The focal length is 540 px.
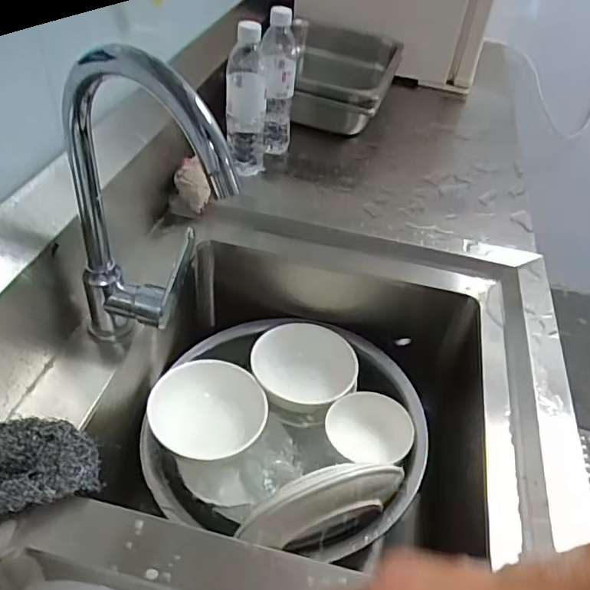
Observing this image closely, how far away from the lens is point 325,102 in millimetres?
943

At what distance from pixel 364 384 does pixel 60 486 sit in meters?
0.429

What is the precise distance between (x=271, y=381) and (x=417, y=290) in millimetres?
250

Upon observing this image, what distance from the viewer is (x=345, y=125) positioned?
101.1 cm

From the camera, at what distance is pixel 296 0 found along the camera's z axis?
1.167 m

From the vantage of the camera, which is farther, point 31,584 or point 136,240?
point 136,240

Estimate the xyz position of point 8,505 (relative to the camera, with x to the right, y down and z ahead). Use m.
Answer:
(-0.237, 0.174, 0.445)

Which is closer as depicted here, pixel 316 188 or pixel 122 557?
pixel 122 557

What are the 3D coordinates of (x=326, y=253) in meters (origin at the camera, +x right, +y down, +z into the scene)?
(0.045, -0.060, 0.765)

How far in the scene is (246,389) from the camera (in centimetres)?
72.3

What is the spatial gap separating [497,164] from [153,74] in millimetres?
842

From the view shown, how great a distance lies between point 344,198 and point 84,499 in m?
0.588

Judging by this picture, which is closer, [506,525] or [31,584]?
[31,584]

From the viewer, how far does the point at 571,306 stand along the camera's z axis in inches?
78.30

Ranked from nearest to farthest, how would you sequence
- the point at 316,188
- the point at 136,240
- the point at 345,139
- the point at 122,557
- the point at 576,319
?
the point at 122,557 → the point at 136,240 → the point at 316,188 → the point at 345,139 → the point at 576,319

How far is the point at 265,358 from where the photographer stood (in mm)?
788

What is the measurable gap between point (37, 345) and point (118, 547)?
29.4 cm

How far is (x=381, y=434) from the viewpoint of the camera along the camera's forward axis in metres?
0.712

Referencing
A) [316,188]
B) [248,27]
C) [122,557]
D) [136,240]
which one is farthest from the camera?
[316,188]

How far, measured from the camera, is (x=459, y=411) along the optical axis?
90.6cm

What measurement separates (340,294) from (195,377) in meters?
0.242

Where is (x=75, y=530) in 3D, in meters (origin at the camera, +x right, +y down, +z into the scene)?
(-0.184, 0.198, 0.451)

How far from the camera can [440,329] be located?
81.0 cm
